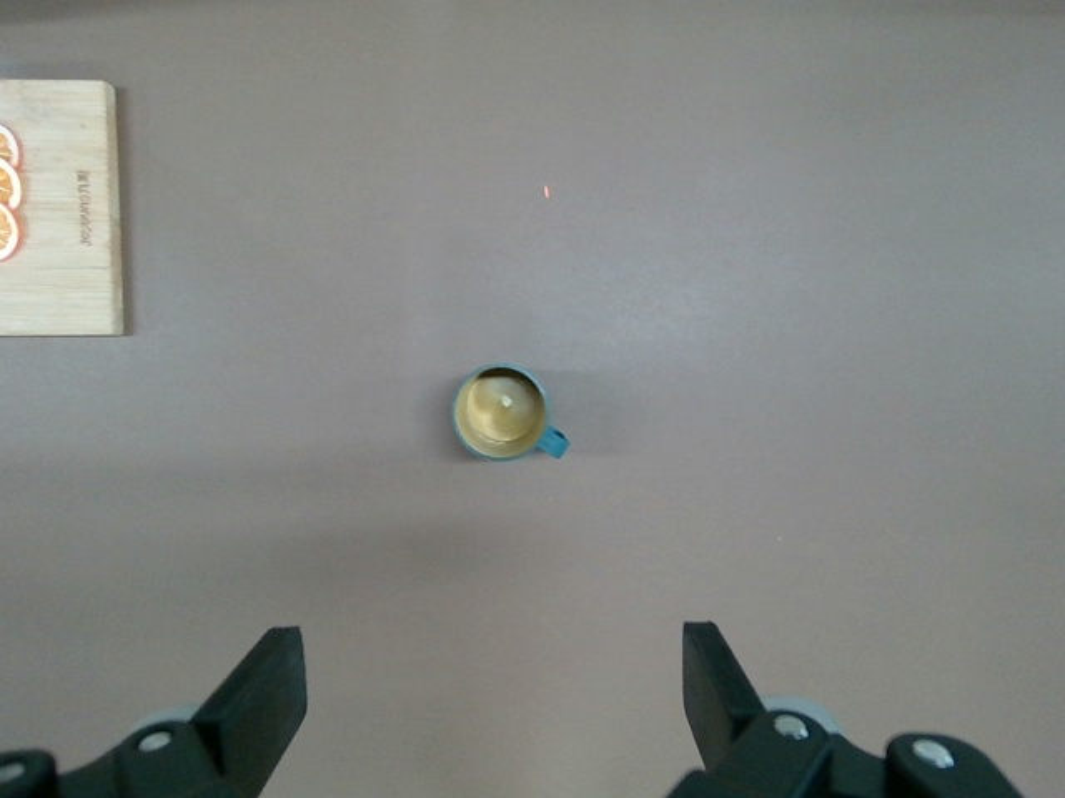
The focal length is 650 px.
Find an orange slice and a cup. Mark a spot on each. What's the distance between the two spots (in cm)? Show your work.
Orange slice: pixel (9, 225), depth ≈ 59.5 cm
Cup: pixel (501, 411), depth ≈ 62.4 cm
Gap in the image plane ≈ 49.0 cm
Depth gap = 62.4 − 59.5 = 2.9 cm
Straight-line distance = √(gap in the image plane² + depth gap²) = √(49.0² + 2.9²) = 49.1 cm
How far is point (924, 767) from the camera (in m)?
0.092
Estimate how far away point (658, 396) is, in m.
0.632
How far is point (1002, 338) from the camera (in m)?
0.632
